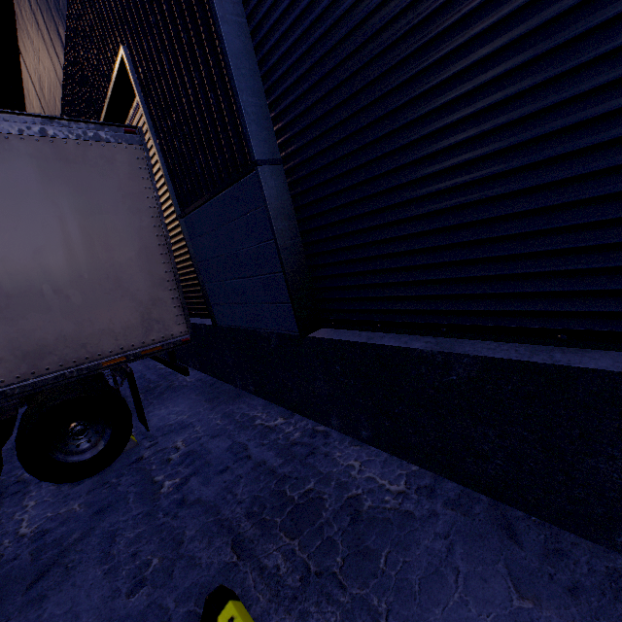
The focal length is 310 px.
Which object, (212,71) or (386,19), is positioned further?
(212,71)

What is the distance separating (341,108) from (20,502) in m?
5.06

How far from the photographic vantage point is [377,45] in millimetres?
1783

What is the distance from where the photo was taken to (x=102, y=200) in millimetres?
3686

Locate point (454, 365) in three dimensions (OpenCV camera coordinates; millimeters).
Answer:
(858, 329, 1861)

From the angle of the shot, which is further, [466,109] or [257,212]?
[257,212]

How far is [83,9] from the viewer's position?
4.23m

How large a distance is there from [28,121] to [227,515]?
4.44 meters

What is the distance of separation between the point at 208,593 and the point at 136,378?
20.7ft

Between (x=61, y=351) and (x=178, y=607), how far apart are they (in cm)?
282

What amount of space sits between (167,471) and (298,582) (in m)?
2.11

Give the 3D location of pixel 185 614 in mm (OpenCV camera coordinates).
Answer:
(-792, 1912, 1958)

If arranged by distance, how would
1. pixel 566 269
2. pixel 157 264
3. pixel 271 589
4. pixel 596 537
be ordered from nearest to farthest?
1. pixel 566 269
2. pixel 596 537
3. pixel 271 589
4. pixel 157 264

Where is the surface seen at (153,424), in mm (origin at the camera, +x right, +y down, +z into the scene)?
(-2406, 1725, 4738)

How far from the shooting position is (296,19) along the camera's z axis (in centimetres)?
211

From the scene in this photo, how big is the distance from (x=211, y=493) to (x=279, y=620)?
141cm

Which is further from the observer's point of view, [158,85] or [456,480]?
[158,85]

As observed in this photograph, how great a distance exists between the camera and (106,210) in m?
3.71

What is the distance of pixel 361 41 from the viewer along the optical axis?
1845 mm

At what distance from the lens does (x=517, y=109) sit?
4.68ft

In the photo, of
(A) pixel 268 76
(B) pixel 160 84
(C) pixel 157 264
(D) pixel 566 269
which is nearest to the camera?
(D) pixel 566 269

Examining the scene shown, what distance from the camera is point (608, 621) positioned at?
1.54 m

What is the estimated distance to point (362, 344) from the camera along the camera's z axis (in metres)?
2.38
